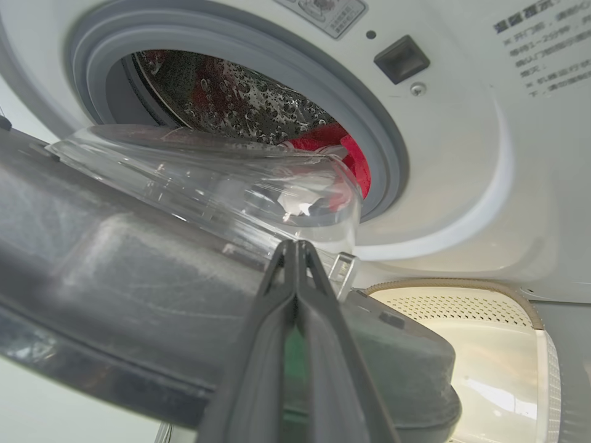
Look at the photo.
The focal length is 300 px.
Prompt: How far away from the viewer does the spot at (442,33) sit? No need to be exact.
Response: About 0.13 m

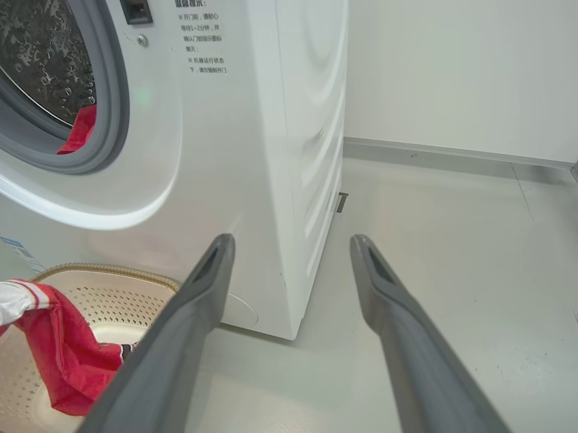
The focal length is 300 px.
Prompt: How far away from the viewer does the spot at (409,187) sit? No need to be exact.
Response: About 0.80 m

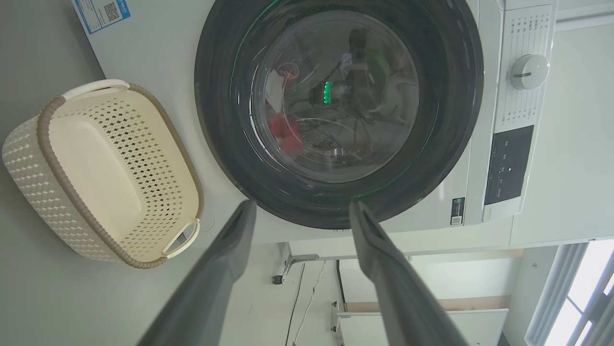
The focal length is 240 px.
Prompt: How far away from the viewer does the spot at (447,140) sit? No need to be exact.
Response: About 0.38 m

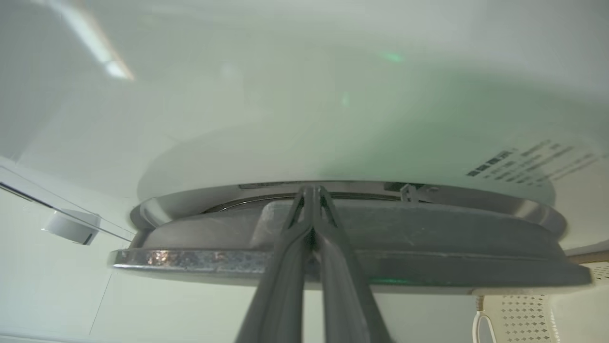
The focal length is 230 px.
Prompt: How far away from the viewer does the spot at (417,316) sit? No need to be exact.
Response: About 0.72 m

